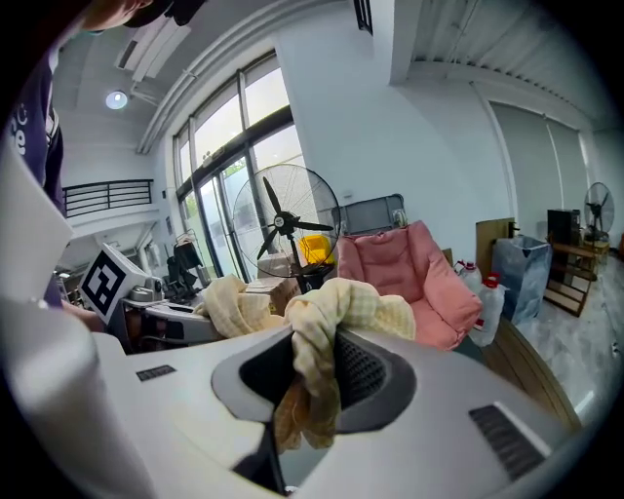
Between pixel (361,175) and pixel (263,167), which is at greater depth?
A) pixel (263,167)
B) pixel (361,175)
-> A) pixel (263,167)
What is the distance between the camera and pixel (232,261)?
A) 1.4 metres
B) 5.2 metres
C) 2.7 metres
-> C) 2.7 metres
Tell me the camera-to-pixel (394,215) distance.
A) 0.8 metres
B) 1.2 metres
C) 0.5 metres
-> B) 1.2 metres
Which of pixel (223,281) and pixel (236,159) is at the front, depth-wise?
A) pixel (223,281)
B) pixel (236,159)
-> A) pixel (223,281)
